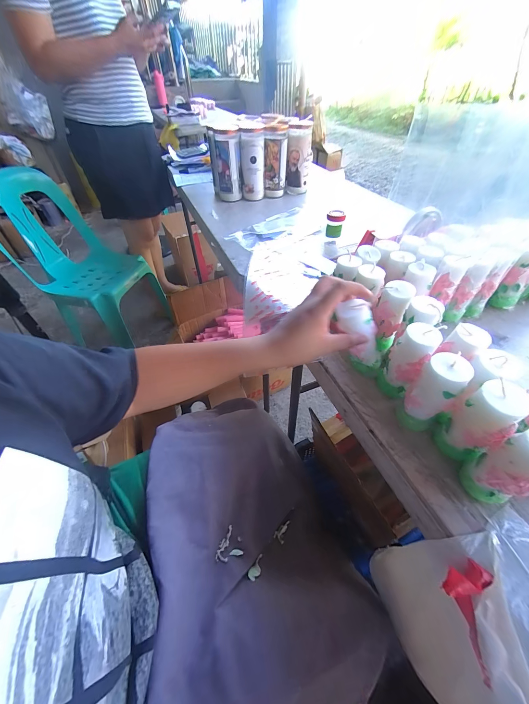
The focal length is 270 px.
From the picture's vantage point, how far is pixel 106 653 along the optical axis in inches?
8.95

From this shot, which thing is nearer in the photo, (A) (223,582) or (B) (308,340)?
(B) (308,340)

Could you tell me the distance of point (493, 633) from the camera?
0.713 feet

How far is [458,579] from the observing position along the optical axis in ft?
0.76

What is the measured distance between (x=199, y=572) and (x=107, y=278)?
1.18 metres

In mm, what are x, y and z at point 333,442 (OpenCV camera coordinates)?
(139, 180, 540)

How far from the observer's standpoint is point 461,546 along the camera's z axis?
0.25 meters

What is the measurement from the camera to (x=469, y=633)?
0.23 meters

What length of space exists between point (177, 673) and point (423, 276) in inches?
22.28

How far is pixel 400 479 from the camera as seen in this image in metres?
0.31

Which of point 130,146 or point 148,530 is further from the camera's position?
point 130,146

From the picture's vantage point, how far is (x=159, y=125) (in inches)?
83.82

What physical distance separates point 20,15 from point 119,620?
1.43 meters

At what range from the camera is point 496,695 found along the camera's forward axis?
0.22 metres

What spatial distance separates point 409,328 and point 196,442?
1.282 feet

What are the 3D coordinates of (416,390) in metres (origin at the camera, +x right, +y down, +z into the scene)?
(0.163, 0.042, 0.290)

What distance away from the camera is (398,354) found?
1.029 ft

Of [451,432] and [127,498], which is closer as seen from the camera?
[451,432]

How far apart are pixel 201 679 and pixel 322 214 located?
110.4cm

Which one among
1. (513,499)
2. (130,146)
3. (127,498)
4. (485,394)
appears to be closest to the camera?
(485,394)

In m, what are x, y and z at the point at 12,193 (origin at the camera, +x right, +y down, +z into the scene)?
(-0.985, -0.621, 1.054)

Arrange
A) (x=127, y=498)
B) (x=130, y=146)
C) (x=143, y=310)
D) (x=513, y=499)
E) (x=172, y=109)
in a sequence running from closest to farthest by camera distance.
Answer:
(x=513, y=499) → (x=127, y=498) → (x=130, y=146) → (x=143, y=310) → (x=172, y=109)

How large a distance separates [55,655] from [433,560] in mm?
327
